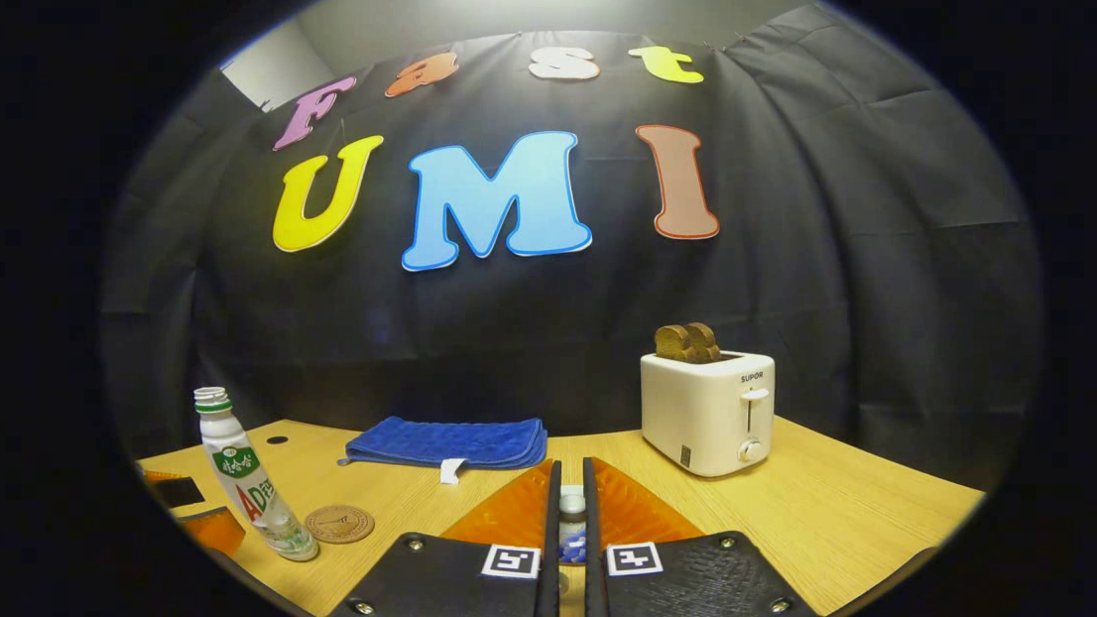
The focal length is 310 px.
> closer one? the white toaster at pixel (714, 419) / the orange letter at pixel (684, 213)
the white toaster
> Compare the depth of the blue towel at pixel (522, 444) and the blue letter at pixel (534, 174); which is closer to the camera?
the blue towel
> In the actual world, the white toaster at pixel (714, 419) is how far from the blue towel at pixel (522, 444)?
around 11.2 inches
